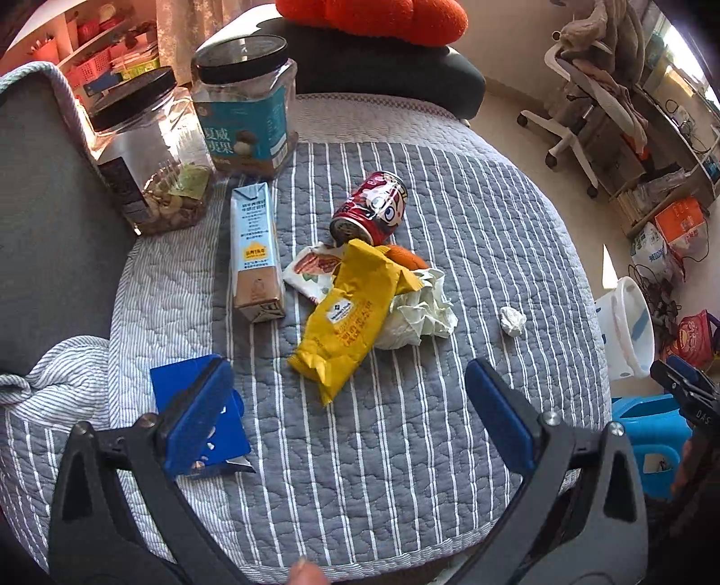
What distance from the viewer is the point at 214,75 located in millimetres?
174

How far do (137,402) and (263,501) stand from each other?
0.474 ft

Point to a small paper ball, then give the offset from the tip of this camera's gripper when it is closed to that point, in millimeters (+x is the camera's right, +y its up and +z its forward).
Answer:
(513, 321), offset (181, -6, 129)

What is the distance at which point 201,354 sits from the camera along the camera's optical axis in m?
0.219

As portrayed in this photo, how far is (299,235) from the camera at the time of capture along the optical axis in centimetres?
28.2

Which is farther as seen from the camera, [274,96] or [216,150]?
[216,150]

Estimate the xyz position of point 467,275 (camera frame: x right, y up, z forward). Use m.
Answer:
(0.137, 0.009, 0.294)

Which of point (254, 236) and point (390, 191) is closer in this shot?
point (254, 236)

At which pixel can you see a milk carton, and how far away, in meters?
(254,256), 0.210 meters

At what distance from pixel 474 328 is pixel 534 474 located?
242 millimetres

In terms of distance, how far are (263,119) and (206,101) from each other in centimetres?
6.3

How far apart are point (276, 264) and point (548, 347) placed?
325mm

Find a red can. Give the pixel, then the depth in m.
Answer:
[371, 211], 0.249 m

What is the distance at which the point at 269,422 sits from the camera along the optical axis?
0.207 m

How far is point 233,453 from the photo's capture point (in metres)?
0.172

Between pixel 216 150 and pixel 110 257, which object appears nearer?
pixel 110 257

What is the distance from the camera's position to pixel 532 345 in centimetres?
27.1

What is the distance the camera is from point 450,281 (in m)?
0.288

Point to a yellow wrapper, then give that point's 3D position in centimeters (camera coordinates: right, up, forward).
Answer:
(346,315), at (-0.1, -2.6, 22.6)

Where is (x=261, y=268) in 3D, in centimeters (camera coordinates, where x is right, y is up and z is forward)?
(-6.6, 1.1, 20.7)

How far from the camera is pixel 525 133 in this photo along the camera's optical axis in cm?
103.8
